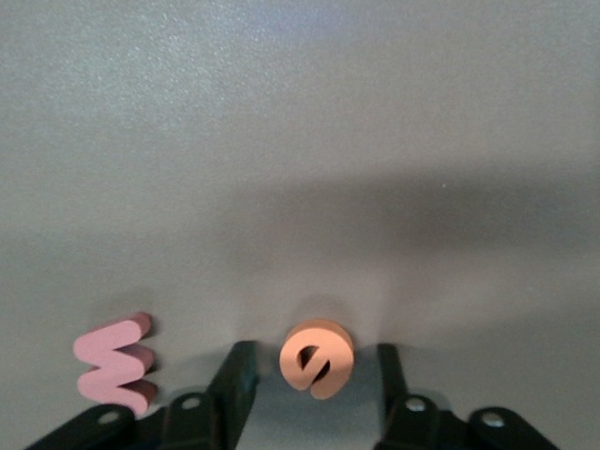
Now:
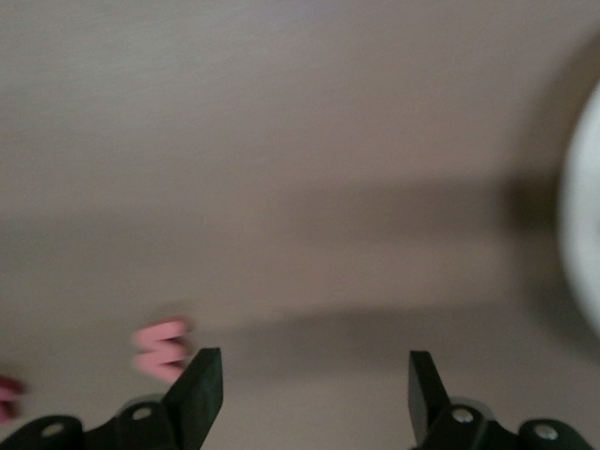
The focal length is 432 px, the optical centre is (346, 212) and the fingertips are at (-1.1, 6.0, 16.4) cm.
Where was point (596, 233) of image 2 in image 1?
out of view
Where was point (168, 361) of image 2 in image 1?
[126, 378]
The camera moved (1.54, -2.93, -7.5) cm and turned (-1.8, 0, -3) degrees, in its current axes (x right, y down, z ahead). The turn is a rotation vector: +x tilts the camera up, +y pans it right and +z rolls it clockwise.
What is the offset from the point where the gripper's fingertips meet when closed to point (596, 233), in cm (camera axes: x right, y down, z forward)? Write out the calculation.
In image 1: out of view, so can't triangulate
Depth by eye ≈ 20.5 cm
Right of the camera = (x - centre x) * depth / focal length = (596 - 346) * 20.5 / 432 = 11.9 cm
Down from the camera = (y - centre y) * depth / focal length = (233 - 212) * 20.5 / 432 = 1.0 cm
Offset = (right, down, depth) - fingertips = (11.9, 1.0, 20.5) - (-1.1, 6.0, 16.4) = (13.0, -5.0, 4.1) cm
Between the fingers? no
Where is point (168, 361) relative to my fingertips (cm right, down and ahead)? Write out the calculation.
In image 1: (126, 378)
Lens distortion: small
With the camera's turn undone = (126, 378) rotated by (1.8, 0, 3) degrees = (120, 351)
Disparity in x = 120 - 168 = -48 px
Pixels from centre = 120 - 346 = -226 px
Depth = (focal length * move right - pixels from centre * move ahead) / disparity = (432 * 1.54 - (-226) * (-7.5)) / (-48) = (665.28 - 1695) / (-48) = -1029.72 / (-48) = 21.5 cm
Right of the camera = (x - centre x) * depth / focal length = (168 - 346) * 21.5 / 432 = -8.9 cm
Down from the camera = (y - centre y) * depth / focal length = (361 - 212) * 21.5 / 432 = 7.4 cm
Offset = (right, down, depth) - fingertips = (-8.9, 7.4, 21.5) - (-1.1, 6.0, 16.4) = (-7.8, 1.4, 5.1) cm
Between the fingers? no
